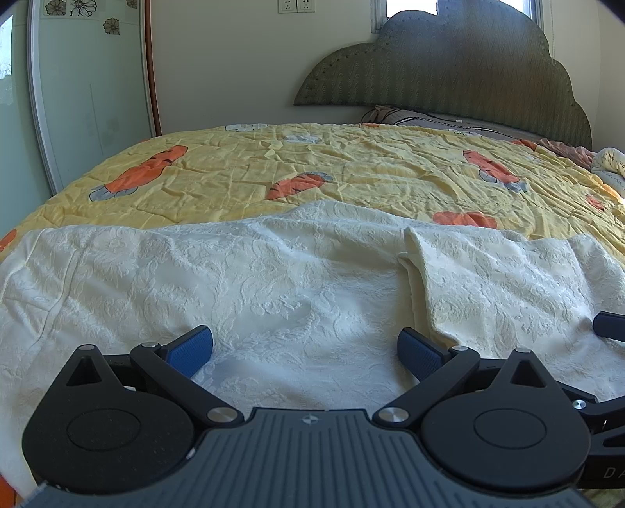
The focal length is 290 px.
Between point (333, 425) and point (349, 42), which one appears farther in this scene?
point (349, 42)

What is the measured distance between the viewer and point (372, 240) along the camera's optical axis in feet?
0.676

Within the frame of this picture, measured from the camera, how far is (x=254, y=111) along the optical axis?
1.315 meters

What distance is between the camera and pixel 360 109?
130.2 centimetres

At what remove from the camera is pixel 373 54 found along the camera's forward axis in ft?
3.647

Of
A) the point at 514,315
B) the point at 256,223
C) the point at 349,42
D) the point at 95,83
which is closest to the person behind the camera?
the point at 514,315

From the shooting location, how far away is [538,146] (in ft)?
2.111

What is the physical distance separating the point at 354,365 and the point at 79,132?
114.4 centimetres

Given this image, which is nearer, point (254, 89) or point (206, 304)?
point (206, 304)

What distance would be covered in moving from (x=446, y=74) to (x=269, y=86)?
2.970 ft

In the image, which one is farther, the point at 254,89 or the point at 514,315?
the point at 254,89

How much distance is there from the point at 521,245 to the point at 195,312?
246mm

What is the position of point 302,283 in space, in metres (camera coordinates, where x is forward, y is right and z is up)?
(0.183, -0.004, -0.013)

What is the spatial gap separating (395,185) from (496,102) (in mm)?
1498

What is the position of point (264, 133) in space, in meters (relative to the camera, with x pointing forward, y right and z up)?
(0.584, -0.096, 0.279)

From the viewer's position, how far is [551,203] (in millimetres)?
330

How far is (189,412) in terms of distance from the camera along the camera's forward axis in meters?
0.061

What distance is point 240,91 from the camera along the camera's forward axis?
1.246 meters

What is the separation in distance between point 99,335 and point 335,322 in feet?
0.475

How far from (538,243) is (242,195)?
29.9 cm

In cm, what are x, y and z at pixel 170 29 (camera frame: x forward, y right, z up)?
(99.3, -69.9, 118.3)

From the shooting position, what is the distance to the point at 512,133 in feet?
3.939

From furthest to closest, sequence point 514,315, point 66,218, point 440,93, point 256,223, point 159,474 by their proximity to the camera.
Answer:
1. point 440,93
2. point 66,218
3. point 256,223
4. point 514,315
5. point 159,474
